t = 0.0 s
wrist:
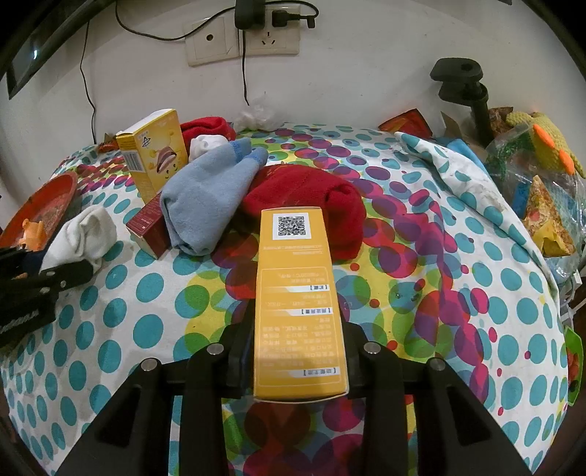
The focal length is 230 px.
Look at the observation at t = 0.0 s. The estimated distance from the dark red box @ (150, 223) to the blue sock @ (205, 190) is 5cm.
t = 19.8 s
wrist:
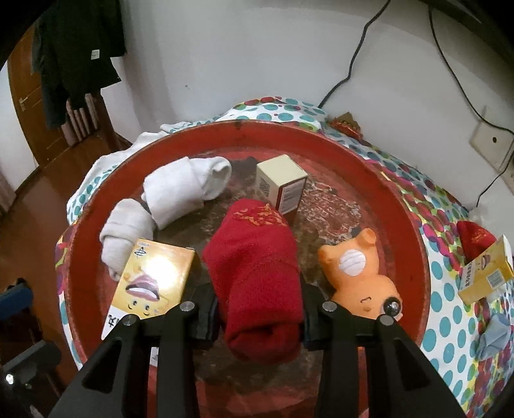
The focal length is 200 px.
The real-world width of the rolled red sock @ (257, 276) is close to 4cm.
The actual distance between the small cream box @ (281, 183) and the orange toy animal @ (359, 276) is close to 8cm.
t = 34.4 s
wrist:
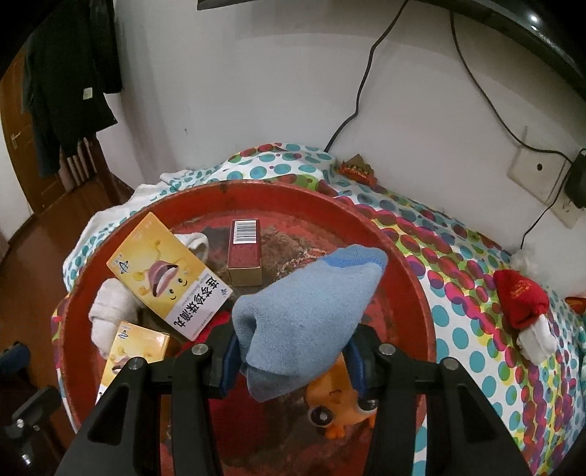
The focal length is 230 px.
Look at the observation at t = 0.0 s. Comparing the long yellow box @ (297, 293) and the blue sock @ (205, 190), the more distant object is the blue sock.
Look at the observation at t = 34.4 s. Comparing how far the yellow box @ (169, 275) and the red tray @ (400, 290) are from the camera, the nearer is the yellow box.
